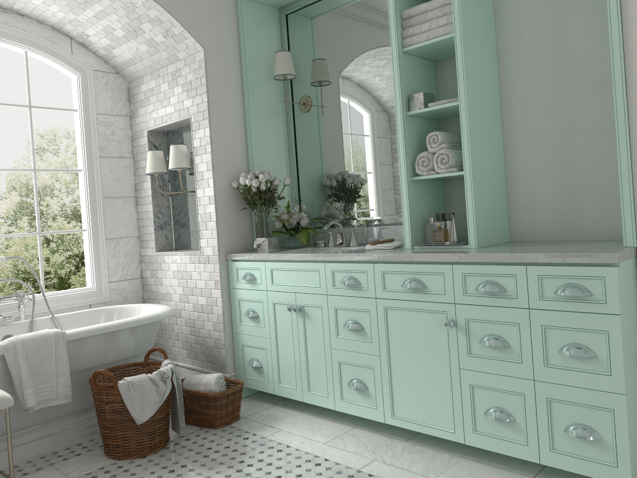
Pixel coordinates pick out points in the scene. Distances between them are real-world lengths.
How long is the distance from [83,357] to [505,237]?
286cm

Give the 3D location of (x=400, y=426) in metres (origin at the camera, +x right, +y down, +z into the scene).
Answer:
(0.49, 1.24, 3.26)

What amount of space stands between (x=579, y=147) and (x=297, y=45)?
2.50m

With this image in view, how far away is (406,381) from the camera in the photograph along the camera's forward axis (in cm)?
322

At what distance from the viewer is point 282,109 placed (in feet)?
15.7

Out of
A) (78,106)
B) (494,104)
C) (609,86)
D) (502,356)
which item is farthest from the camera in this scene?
(78,106)

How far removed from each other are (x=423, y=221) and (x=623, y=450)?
65.7 inches

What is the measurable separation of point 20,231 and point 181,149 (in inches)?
238

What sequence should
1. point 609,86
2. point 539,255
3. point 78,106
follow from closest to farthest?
point 539,255, point 609,86, point 78,106

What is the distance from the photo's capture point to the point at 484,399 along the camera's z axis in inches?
114

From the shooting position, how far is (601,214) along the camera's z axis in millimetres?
3116

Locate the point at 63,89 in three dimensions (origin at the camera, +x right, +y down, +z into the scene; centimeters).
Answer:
(-450, -223, 972)

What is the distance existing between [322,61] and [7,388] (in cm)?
322

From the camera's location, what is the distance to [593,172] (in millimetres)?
3132

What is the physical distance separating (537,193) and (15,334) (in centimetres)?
377

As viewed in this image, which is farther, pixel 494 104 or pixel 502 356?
pixel 494 104

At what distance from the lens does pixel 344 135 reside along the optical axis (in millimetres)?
4388

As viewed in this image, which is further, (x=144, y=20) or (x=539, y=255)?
(x=144, y=20)

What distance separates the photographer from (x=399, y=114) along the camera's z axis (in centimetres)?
349

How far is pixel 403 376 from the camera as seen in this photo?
3.24 metres

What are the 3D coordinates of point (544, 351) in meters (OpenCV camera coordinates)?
(1.08, 0.65, 2.65)

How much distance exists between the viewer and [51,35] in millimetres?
4634
